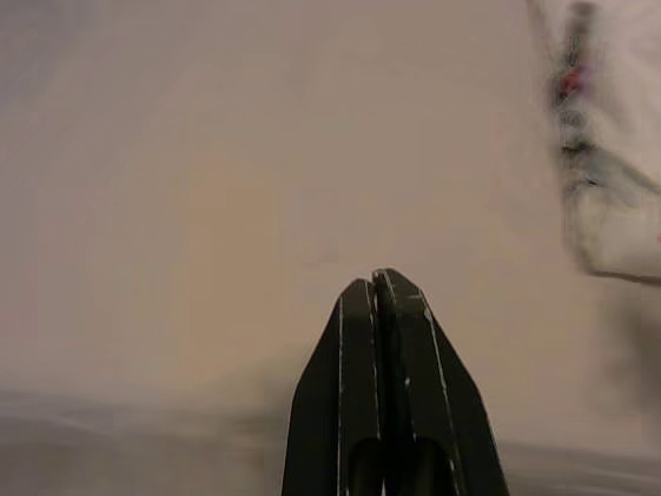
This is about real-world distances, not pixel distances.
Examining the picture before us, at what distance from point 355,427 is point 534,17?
0.71 meters

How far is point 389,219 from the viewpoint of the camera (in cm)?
47.5

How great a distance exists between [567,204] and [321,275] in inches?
10.00

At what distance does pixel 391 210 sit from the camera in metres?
0.48

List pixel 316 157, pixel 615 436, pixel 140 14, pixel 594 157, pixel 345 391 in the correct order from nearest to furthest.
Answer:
pixel 345 391
pixel 615 436
pixel 594 157
pixel 316 157
pixel 140 14

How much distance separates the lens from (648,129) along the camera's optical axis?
406 mm

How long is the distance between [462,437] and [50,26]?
0.94 meters

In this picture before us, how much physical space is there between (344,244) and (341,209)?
0.135 ft

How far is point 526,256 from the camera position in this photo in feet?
1.46

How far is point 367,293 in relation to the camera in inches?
3.71

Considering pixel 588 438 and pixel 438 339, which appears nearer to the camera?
pixel 438 339

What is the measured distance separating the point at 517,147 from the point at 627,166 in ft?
0.41

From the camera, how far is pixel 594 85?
45.6 centimetres

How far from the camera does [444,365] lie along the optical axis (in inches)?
2.92

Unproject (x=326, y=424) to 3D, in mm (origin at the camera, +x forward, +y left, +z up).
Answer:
(70, 0, -25)

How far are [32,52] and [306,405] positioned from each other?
89.2 cm

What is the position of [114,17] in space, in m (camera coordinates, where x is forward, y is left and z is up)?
(0.768, 0.341, 0.366)

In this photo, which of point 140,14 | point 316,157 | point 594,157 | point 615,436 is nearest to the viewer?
point 615,436

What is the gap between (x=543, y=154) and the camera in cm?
50.4

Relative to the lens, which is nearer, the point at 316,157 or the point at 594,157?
the point at 594,157

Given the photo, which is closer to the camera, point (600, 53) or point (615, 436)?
point (615, 436)

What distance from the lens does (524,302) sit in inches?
16.72

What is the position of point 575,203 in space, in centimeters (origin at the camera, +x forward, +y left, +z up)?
(46.0, -23.8, 4.3)
